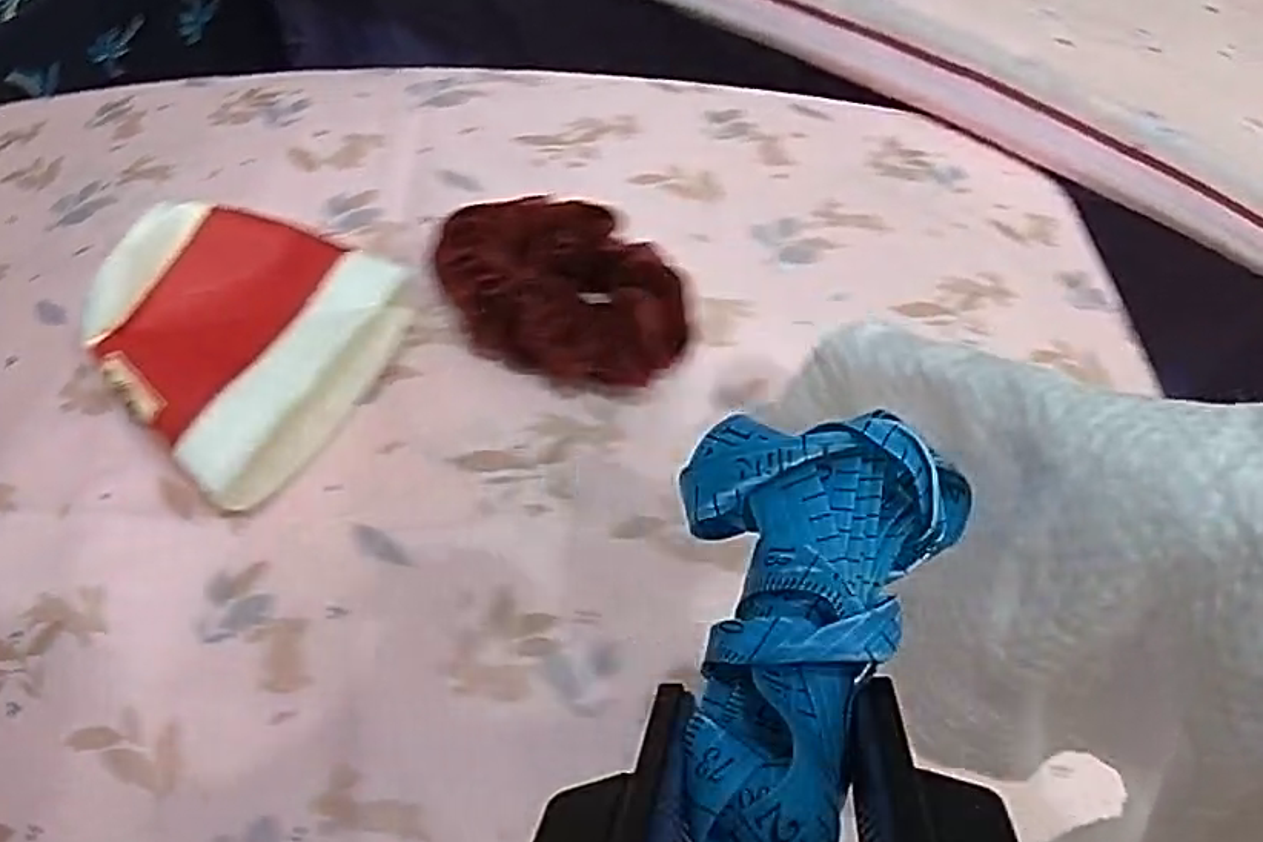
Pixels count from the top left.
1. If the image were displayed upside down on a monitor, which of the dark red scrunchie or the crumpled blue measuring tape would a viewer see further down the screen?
the dark red scrunchie
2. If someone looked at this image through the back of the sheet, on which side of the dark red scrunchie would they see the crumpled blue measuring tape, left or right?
left
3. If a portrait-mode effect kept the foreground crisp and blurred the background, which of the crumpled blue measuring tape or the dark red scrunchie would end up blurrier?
the dark red scrunchie
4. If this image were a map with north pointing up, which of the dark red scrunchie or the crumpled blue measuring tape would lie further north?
the dark red scrunchie
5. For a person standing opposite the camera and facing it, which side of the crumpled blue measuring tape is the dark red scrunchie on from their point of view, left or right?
right
